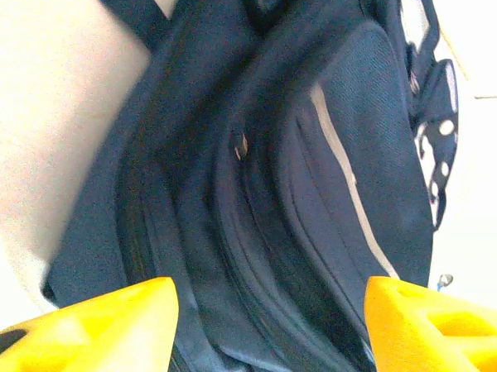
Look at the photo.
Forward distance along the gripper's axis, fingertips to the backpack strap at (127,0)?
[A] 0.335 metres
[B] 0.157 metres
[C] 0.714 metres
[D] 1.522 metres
B
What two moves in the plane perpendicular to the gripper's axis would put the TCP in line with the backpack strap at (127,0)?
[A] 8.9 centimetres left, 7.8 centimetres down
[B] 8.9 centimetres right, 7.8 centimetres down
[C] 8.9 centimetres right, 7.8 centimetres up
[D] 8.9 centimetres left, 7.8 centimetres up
D
